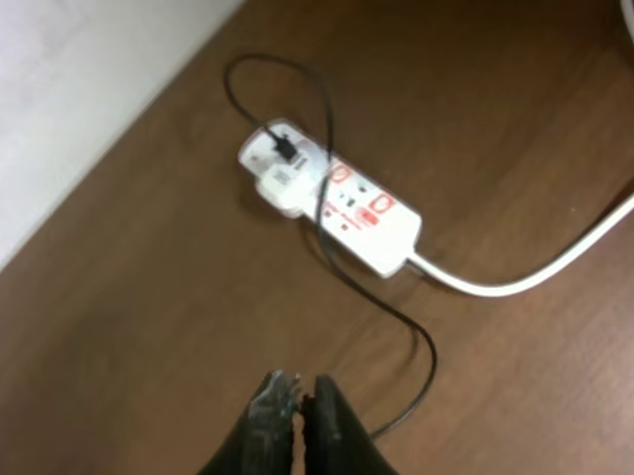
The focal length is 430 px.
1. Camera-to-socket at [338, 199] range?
41.5 centimeters.
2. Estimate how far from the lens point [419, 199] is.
42.1 centimeters.
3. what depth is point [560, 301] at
36.3 centimeters.
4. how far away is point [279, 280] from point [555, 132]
30.0 centimeters.
